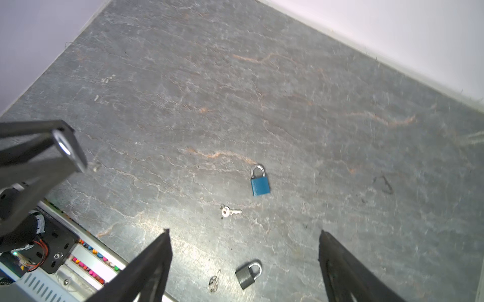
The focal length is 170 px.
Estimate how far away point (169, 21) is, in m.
0.490
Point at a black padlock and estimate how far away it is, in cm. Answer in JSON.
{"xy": [244, 276], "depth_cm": 33.3}
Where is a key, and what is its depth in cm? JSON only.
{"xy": [227, 212], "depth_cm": 37.1}
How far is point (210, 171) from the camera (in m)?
0.391
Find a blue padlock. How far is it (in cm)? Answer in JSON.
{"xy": [261, 189], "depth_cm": 37.0}
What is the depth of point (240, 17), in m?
0.495
